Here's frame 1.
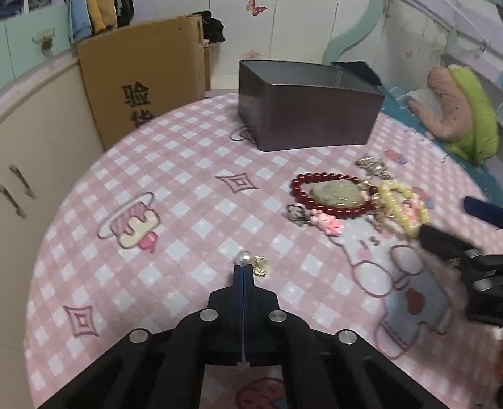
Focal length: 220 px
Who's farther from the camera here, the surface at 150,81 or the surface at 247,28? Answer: surface at 247,28
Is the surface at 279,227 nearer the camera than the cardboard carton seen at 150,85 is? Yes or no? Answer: yes
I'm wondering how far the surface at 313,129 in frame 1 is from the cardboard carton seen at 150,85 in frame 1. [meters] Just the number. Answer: 0.730
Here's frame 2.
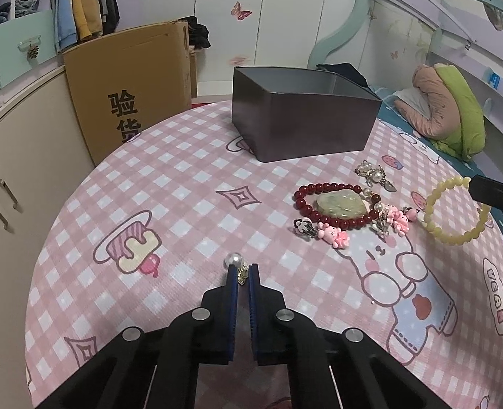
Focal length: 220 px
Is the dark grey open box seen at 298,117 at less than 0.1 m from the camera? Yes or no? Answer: no
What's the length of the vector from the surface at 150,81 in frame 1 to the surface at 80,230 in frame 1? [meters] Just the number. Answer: 0.737
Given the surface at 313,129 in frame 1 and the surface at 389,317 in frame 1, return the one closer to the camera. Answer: surface at 389,317 in frame 1
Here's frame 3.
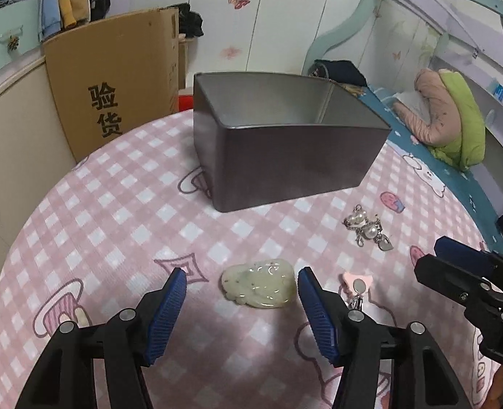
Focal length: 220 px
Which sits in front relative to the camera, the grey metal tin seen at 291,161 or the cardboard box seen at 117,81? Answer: grey metal tin
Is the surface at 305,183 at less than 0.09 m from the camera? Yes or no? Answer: no
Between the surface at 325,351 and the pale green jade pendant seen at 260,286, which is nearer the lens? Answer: surface at 325,351
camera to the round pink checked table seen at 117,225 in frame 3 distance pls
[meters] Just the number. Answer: 0.138
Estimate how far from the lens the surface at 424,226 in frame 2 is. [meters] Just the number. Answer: 0.172
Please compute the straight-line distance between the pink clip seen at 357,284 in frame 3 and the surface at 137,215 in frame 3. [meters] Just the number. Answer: 0.159
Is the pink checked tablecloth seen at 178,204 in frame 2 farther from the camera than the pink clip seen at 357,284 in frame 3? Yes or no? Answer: yes
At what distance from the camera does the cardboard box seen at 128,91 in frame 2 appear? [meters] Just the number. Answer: 0.640
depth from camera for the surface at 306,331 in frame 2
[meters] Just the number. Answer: 0.067
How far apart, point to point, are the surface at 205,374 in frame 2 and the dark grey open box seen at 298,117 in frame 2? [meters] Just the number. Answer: 0.197
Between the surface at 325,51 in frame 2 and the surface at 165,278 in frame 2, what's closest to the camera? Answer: surface at 165,278 in frame 2
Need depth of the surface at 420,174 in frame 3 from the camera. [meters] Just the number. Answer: 0.249
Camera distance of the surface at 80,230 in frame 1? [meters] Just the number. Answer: 0.140
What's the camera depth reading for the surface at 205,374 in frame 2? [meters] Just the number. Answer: 0.089
